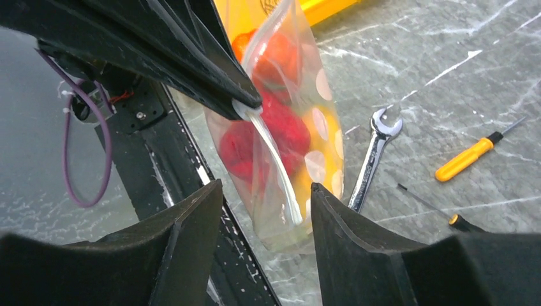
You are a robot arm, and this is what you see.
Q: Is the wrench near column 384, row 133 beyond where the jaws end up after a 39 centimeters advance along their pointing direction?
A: nope
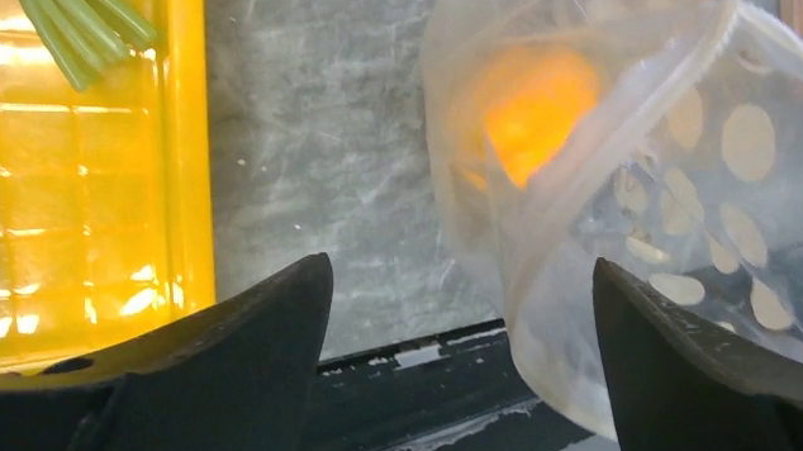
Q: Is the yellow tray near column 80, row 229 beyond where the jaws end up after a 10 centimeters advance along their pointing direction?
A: nope
